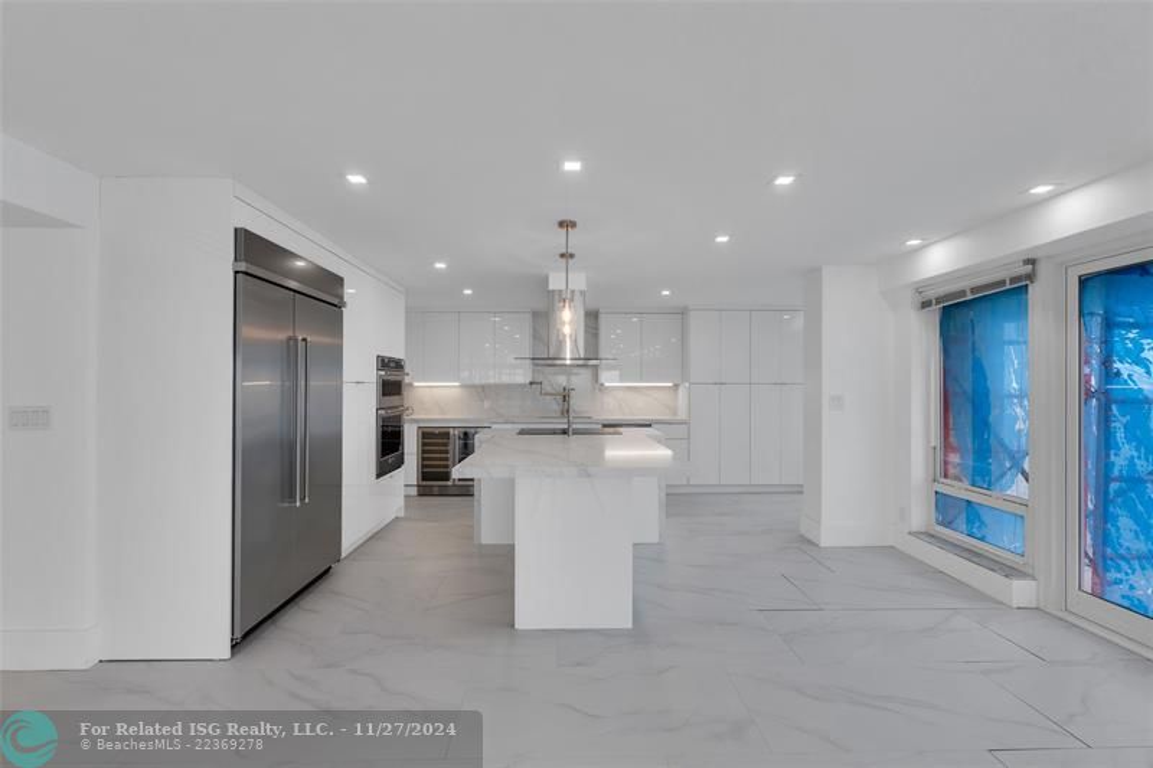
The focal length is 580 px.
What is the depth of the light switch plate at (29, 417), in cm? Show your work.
Edges: (6, 418), (51, 418)
Real size: about 20.7 cm
Apparent size = 51 - 6 = 45 px
Depth = focal length * real size / apparent size = 580 * 20.7 / 45 = 266.8 cm
